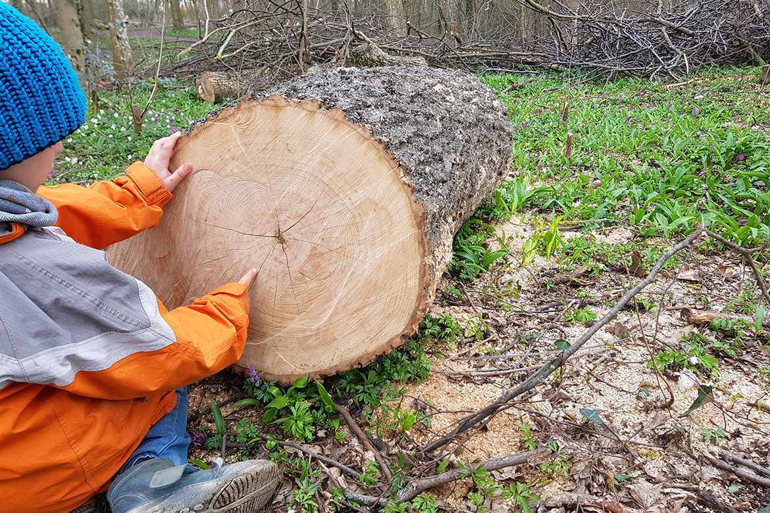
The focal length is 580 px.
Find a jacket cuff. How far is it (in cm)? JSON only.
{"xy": [149, 185], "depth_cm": 102.2}
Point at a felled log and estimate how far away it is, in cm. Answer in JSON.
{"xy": [326, 208], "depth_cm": 99.1}
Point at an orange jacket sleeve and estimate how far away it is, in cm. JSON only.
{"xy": [182, 357], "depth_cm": 82.4}
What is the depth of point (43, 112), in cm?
72.7
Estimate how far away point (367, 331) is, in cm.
101.5
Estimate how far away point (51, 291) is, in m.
0.745
